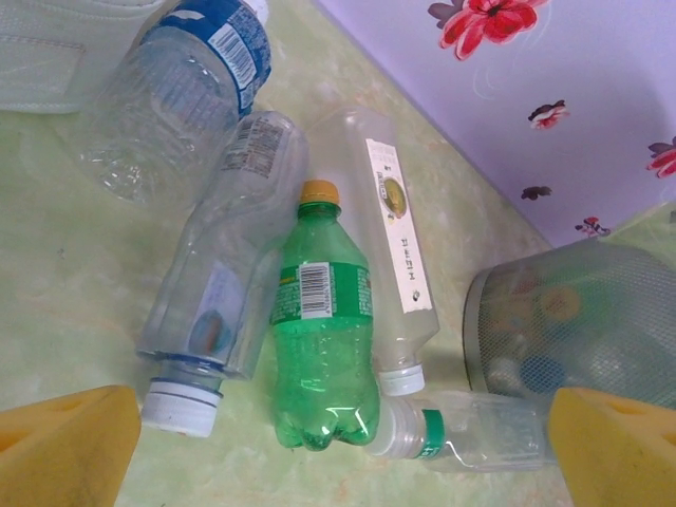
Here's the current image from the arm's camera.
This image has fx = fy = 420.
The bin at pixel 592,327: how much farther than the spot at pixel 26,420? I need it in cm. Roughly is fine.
~26 cm
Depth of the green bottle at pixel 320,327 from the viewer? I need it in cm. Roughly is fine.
~23 cm
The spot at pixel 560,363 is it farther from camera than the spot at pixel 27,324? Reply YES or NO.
YES
